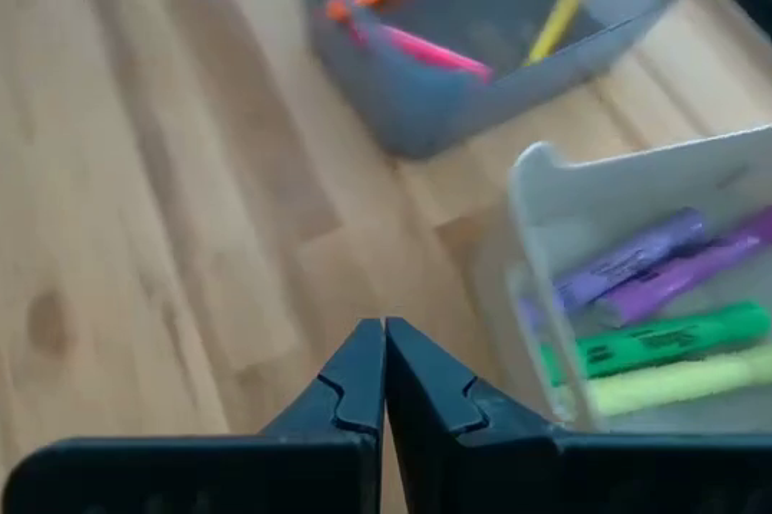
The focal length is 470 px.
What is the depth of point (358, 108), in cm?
26.6
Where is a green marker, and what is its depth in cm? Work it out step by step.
Pixel: (642, 346)
Edge pixels: (670, 319), (678, 357)
Size in the image = √((678 − 670)² + (357 − 319)²) = 39 px
Real size ≈ 1.8 cm
Depth = focal length × real size ÷ size in the image = 470 × 1.8 ÷ 39 = 21.7 cm
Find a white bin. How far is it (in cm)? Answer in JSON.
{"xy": [579, 207], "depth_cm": 22.4}
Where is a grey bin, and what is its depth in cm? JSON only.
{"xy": [425, 105], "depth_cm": 20.8}
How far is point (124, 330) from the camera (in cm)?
22.4
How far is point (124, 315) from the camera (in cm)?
22.7
